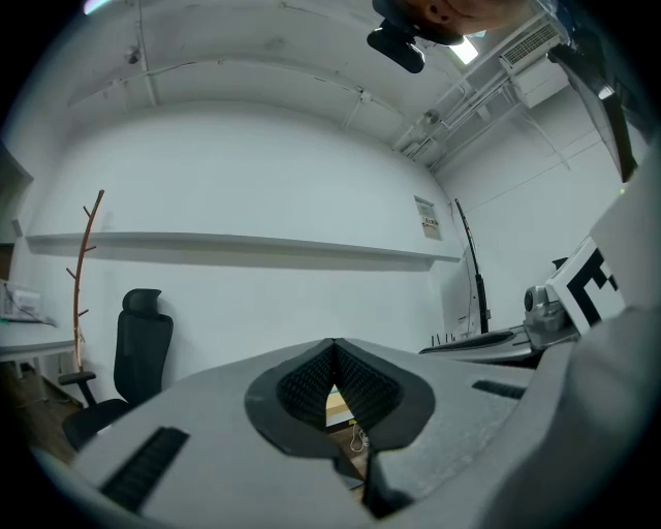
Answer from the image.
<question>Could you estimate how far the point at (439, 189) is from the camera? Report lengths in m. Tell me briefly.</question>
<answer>Somewhere near 2.21 m.</answer>
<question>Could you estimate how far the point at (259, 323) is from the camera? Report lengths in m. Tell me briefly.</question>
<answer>Somewhere near 0.92 m.</answer>
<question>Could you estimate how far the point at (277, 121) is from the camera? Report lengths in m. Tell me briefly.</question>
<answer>Somewhere near 1.24 m.</answer>
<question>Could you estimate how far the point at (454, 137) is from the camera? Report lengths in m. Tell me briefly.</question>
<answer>Somewhere near 1.76 m.</answer>
